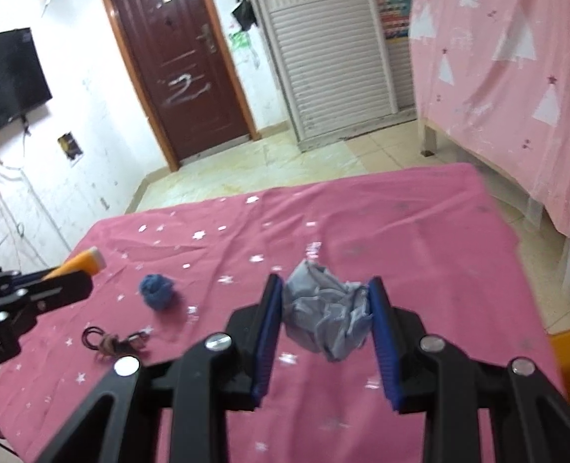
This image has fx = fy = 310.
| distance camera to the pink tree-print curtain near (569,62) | 0.52 meters |
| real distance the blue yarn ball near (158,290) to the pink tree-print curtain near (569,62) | 1.15 meters |
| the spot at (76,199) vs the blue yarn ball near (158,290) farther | the spot at (76,199) |
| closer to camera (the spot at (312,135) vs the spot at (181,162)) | the spot at (312,135) |
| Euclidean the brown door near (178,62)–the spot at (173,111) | 0.45 meters |
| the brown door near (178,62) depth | 2.25 meters |
